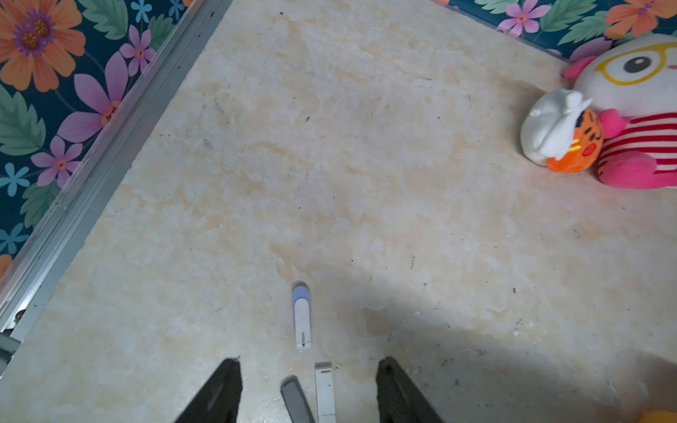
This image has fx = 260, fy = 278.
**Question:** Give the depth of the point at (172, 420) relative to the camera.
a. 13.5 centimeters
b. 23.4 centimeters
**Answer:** b

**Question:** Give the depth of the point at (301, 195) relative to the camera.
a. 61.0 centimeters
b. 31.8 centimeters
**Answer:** b

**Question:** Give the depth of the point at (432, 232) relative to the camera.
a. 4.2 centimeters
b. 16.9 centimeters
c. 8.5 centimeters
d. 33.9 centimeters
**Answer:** d

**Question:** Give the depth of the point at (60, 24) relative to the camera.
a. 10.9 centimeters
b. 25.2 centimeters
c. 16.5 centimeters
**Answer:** b

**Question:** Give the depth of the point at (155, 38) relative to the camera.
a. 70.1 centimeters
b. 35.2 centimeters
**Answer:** b

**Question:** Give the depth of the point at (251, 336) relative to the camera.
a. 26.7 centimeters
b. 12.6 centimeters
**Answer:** a

